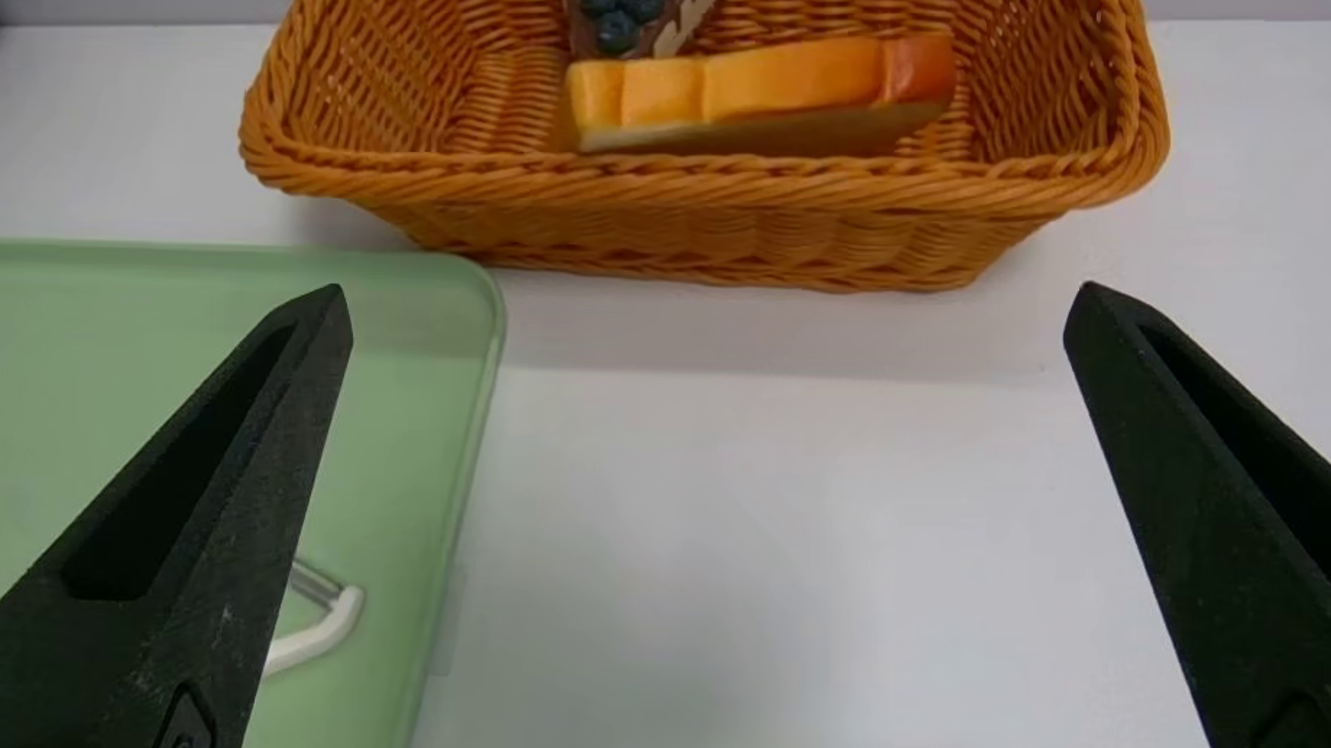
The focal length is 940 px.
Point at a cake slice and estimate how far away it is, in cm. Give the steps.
Pixel: (831, 97)
Edge pixels: (757, 49), (762, 153)
Span in the image = sqrt((762 - 757)**2 + (153 - 49)**2) = 104 px
Actual span ~ 3.1 cm
Distance from the camera = focal length * actual span / span in the image = 940 * 3.1 / 104 = 28.0 cm
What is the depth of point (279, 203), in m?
0.417
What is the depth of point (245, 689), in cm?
8.5
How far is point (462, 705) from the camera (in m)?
0.284
